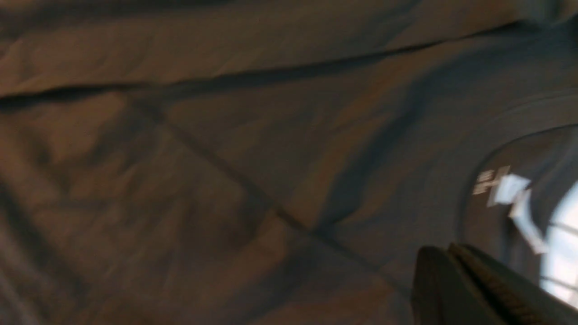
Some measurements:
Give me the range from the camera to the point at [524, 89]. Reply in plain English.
The depth of the point at [524, 89] is 275mm.
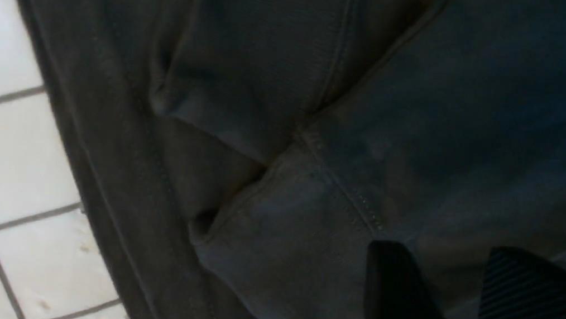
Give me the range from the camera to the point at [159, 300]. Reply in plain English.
The depth of the point at [159, 300] is 182mm.
